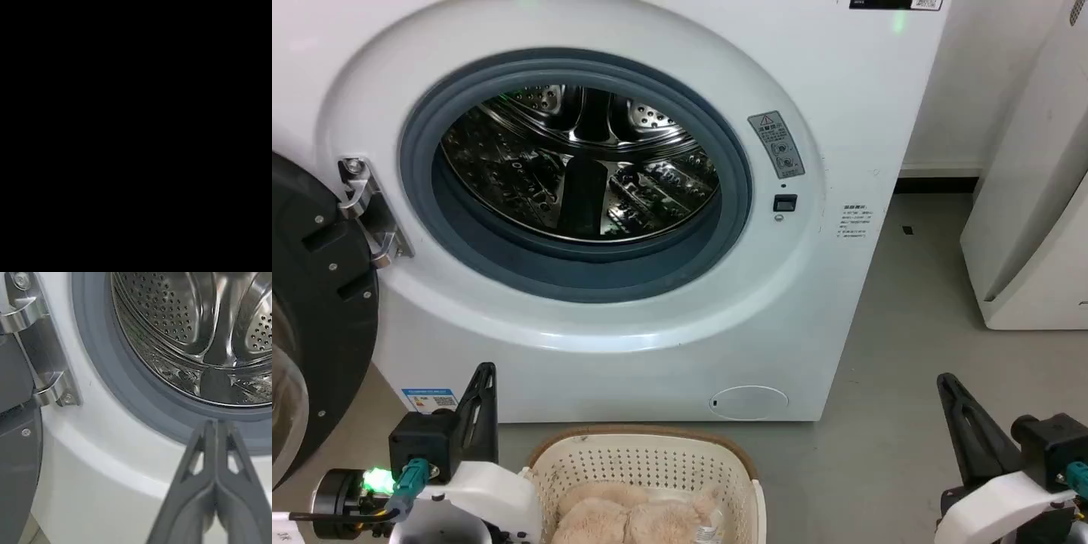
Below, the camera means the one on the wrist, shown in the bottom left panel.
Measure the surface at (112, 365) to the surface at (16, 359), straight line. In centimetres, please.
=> Roughly 8.5 cm.
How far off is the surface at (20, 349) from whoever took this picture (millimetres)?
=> Around 332 mm.
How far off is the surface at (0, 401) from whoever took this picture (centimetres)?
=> It's about 31.6 cm away.
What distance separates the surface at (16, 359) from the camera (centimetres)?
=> I'd say 31.9 cm.
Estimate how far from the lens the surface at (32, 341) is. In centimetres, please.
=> 35.1 cm from the camera.
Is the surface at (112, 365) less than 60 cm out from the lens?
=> yes
